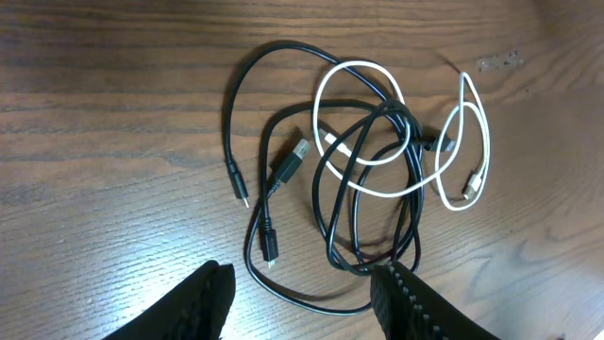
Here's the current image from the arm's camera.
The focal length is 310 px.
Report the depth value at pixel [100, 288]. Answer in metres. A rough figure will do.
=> 0.18 m
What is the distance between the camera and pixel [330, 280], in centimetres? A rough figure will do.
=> 26 cm
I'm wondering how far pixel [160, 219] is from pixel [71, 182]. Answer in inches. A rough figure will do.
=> 2 in
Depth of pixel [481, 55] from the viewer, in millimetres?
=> 317 mm
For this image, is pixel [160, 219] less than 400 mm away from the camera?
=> yes
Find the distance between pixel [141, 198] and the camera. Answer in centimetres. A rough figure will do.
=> 18 cm
